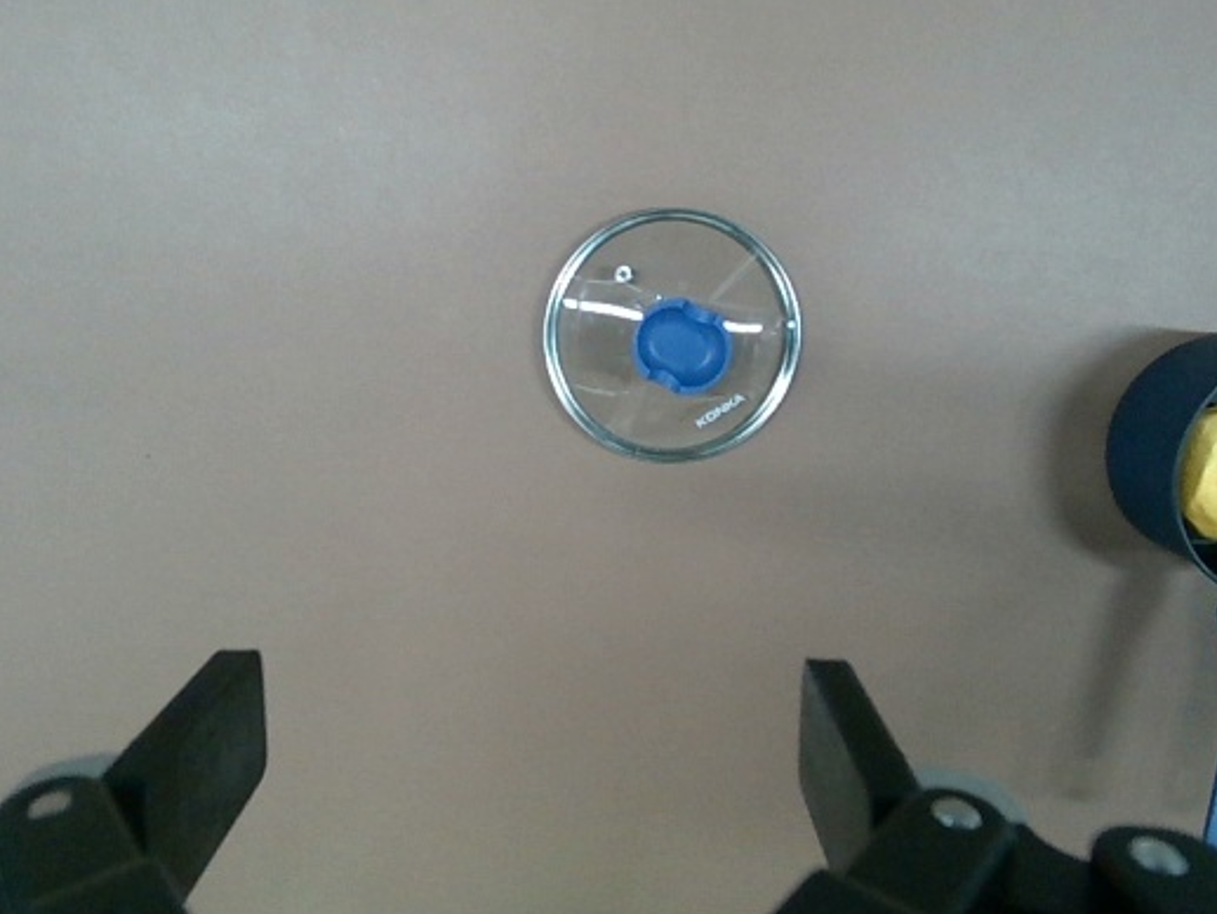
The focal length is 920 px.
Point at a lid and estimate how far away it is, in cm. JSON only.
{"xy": [669, 330], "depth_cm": 57.4}
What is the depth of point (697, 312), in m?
0.58
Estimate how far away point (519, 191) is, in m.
0.61
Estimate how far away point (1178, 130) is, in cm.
61.2
